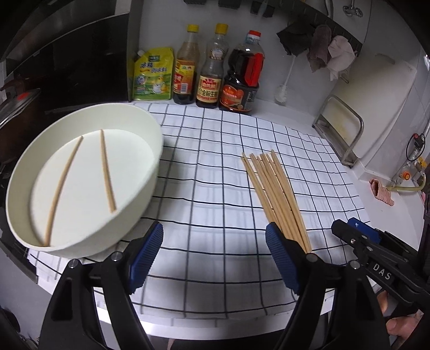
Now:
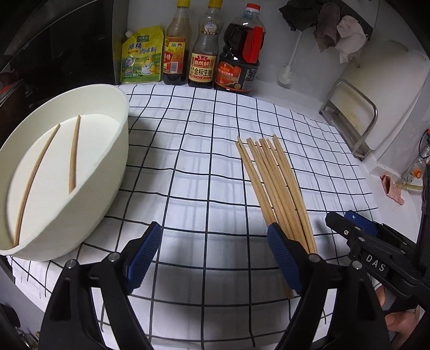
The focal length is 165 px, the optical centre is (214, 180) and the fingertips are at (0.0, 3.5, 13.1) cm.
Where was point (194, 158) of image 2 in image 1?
[209, 171]
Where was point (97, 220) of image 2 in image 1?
[135, 222]
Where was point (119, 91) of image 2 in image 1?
[145, 111]
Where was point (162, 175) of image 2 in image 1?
[186, 184]
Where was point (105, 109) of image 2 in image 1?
[129, 126]
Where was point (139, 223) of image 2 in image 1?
[170, 222]
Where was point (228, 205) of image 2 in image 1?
[239, 207]
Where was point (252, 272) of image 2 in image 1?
[260, 257]
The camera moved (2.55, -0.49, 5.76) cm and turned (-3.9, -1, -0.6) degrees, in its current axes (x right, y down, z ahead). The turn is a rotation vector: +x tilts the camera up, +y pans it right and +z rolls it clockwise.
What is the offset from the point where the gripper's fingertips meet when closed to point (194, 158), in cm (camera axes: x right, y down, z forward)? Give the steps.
In image 1: (209, 171)
Lens distortion: small
Without the rotation = (209, 171) rotated by (3.9, 1, 0.6) degrees = (212, 160)
Disparity in x = 212 - 194 = 18 px
Pixels from centre = 212 - 214 = -2 px
Depth = (focal length × move right - pixels from centre × move ahead) / disparity = (165 × 2.55 - (-2) × 5.76) / 18 = (420.75 - (-11.52)) / 18 = 432.27 / 18 = 24.0 cm
Right of the camera = (x - centre x) × depth / focal length = (194 - 214) × 24.0 / 165 = -2.9 cm
Down from the camera = (y - centre y) × depth / focal length = (158 - 180) × 24.0 / 165 = -3.2 cm
From the fingertips = (right, down, depth) - fingertips = (-2.9, -3.2, 24.0) - (0.0, 3.5, 13.1) = (-2.9, -6.7, 10.9) cm
Would the fingertips close on that exact spot? no
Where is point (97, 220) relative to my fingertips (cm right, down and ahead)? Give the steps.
In image 1: (135, 222)
Lens distortion: too large to triangulate
Estimated depth ≈ 13.3 cm
Right of the camera ≈ -11.9 cm
Down from the camera ≈ 4.0 cm
From the fingertips = (right, down, depth) - fingertips = (-11.9, 4.0, 13.3) - (0.0, 3.5, 13.1) = (-11.9, 0.5, 0.2) cm
Would the fingertips close on that exact spot? no
